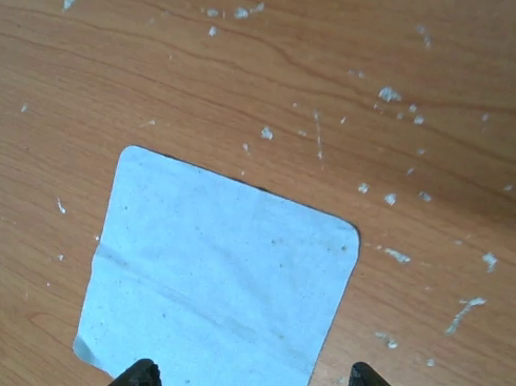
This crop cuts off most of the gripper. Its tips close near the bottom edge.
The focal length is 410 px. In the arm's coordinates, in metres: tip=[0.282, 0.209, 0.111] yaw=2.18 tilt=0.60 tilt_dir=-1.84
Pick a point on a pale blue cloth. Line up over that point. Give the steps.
Pale blue cloth: at (218, 282)
Spot straight below the gripper: (342, 299)
Gap right in the image: about -0.063 m
Gap up in the image: about 0.005 m
Image right, in the arm's axes = (cos(yaw), sin(yaw)) = (cos(2.18), sin(2.18)) = (-0.572, 0.820)
Image up, in the arm's axes = (-sin(yaw), cos(yaw)) = (-0.820, -0.572)
Move = gap right * image right + gap up * image up = -0.063 * (-0.572, 0.820) + 0.005 * (-0.820, -0.572) = (0.032, -0.055) m
New position = tip + move = (0.282, 0.209) + (0.032, -0.055) = (0.314, 0.154) m
Length of the move = sqrt(0.032^2 + (-0.055)^2) = 0.064 m
Already lined up (within 0.02 m)? 0.064 >= 0.02, so no
